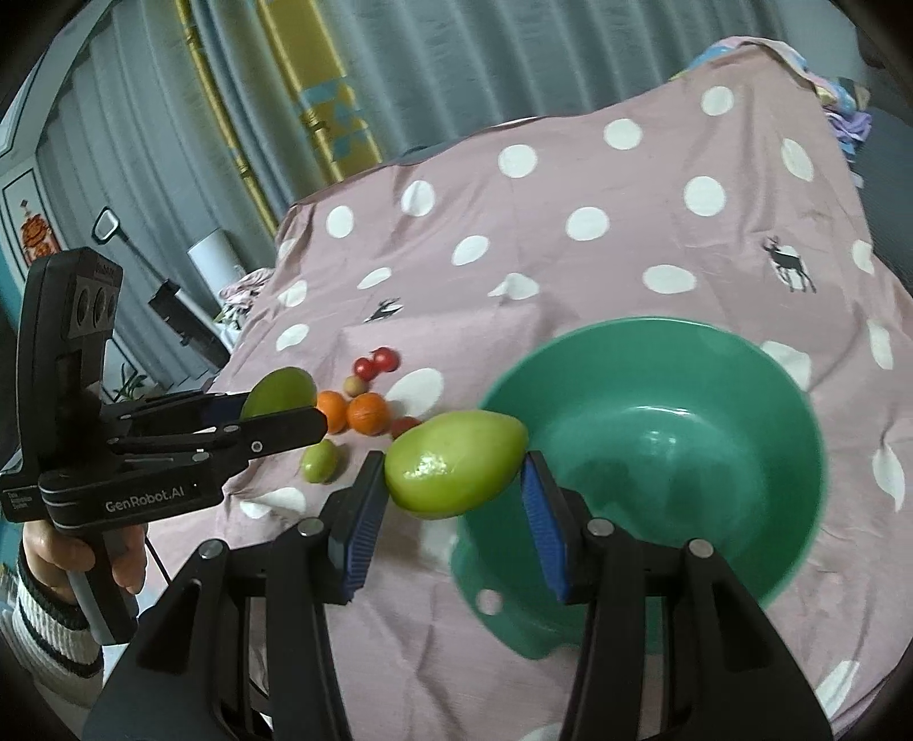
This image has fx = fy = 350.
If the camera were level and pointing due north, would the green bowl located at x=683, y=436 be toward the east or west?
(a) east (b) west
(a) east

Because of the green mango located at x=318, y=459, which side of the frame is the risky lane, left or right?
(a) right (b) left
(b) left

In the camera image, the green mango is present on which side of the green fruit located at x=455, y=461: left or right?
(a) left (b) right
(a) left

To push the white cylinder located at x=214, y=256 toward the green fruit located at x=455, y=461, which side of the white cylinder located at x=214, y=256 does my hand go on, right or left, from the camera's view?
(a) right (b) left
(b) left

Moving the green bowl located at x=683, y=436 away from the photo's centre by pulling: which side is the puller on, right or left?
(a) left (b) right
(b) right

